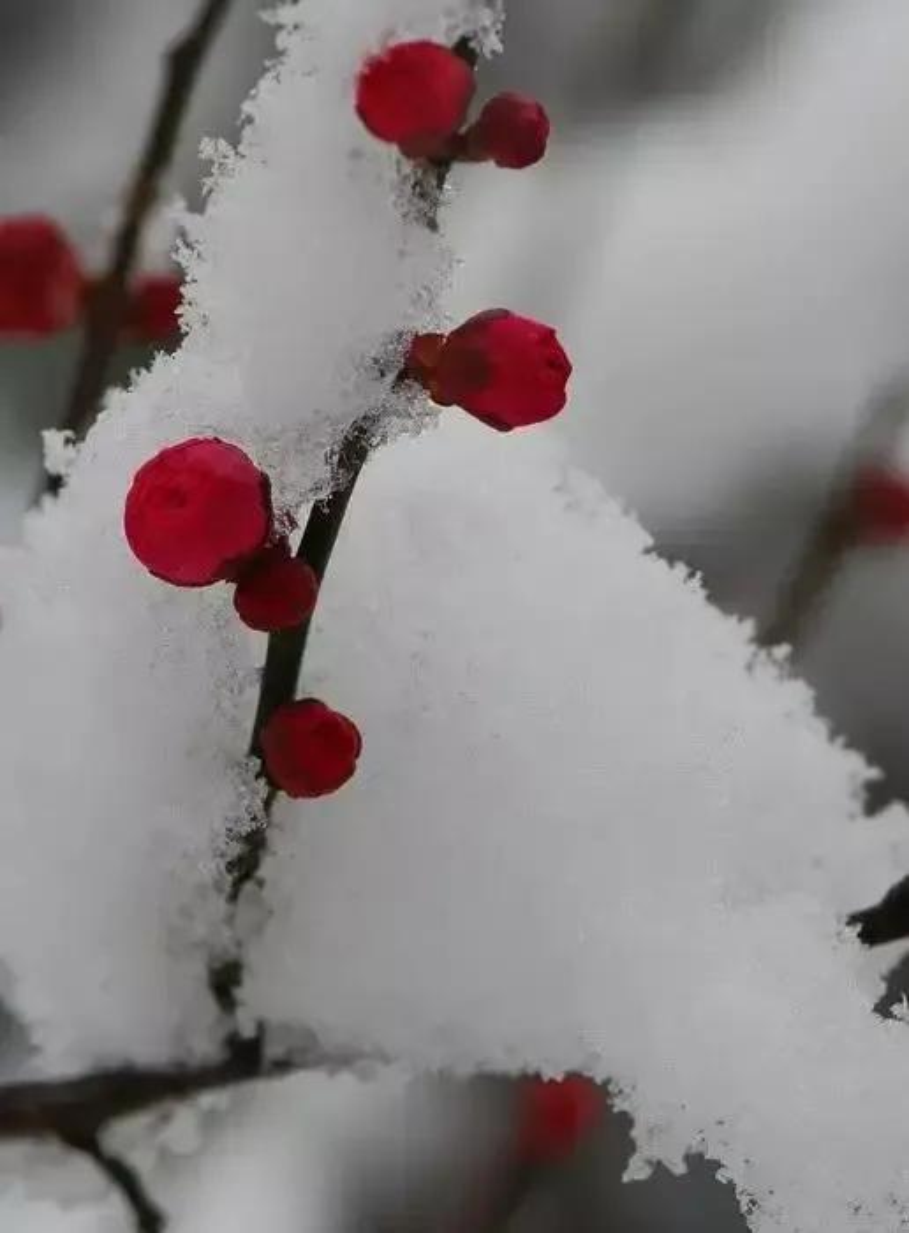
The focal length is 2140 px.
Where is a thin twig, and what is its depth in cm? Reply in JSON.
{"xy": [293, 643], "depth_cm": 13.1}
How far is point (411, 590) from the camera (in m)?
0.153
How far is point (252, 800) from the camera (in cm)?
14.0
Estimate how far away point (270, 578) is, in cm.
12.2
